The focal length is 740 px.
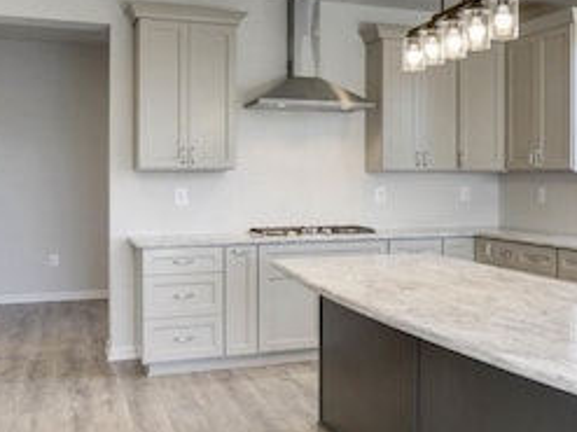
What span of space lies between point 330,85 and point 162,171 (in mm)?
1328

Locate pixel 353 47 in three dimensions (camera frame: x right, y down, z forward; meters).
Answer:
(0.53, -1.31, 5.71)

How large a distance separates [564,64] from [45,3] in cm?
350

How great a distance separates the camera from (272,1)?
5534mm

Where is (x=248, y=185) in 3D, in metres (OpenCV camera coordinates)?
(-0.27, -0.23, 5.57)

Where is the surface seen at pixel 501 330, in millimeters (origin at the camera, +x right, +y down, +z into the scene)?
(597, 319, 2006)

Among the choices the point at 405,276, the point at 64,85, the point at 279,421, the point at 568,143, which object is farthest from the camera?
the point at 64,85

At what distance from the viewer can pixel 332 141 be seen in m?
5.75

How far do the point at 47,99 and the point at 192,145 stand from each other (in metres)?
3.51

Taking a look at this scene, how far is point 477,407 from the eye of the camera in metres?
2.32

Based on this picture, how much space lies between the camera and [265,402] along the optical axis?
4295mm

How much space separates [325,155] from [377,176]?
0.46 metres

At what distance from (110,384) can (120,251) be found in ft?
3.08

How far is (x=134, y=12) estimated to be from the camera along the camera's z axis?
5024 millimetres

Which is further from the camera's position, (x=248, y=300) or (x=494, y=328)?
(x=248, y=300)

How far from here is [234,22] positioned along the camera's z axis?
516 centimetres

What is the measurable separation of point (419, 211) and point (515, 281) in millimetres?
3112

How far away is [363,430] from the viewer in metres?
3.25

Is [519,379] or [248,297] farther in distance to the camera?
[248,297]

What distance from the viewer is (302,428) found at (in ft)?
12.5

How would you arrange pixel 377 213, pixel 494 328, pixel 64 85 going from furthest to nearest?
pixel 64 85, pixel 377 213, pixel 494 328

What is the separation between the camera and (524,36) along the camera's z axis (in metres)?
5.27
